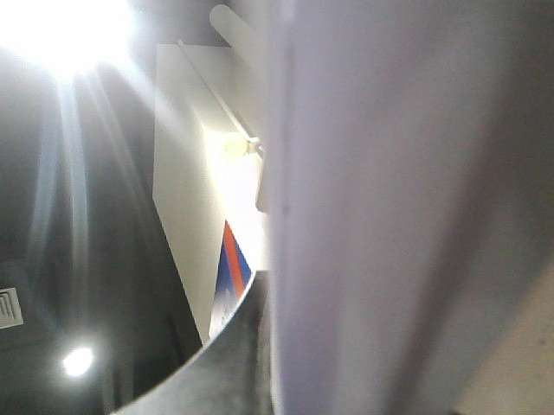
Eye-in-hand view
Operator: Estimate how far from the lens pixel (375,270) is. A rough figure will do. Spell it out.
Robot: Seven centimetres.
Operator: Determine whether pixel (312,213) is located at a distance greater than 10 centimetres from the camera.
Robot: No.
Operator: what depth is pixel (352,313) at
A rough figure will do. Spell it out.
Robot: Seven centimetres.
